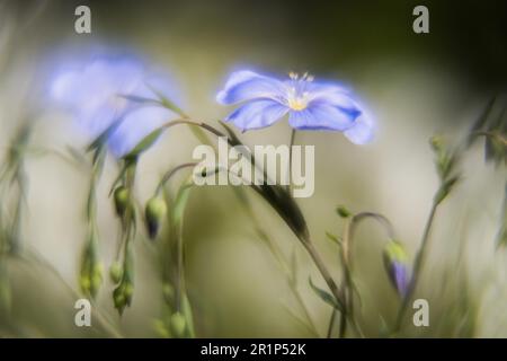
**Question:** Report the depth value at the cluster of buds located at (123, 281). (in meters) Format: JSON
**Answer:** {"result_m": 0.202}

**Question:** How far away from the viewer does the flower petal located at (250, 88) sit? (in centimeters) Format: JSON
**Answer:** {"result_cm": 20.2}

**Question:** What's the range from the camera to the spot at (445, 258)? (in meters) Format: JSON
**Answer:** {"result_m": 0.203}

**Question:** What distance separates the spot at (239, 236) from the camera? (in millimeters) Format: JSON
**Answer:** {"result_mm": 203}

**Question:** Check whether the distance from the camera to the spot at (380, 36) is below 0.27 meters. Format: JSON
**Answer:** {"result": true}

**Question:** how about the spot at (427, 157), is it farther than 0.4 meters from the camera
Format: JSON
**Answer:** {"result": false}

